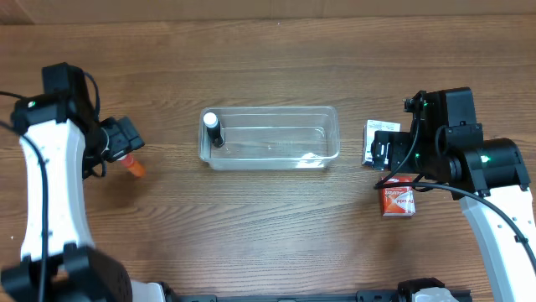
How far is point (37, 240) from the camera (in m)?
0.408
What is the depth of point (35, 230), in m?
0.415
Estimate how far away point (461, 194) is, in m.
0.463
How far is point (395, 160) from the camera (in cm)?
62.3
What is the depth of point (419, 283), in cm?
70.1
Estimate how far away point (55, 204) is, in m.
0.429
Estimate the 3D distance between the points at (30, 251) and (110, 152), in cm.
29.0
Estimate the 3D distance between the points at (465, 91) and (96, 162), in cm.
58.8
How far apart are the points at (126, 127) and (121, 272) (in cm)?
31.4
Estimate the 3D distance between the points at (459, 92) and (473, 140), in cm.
6.6
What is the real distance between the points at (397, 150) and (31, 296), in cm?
53.1
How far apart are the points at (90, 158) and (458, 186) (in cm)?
56.7
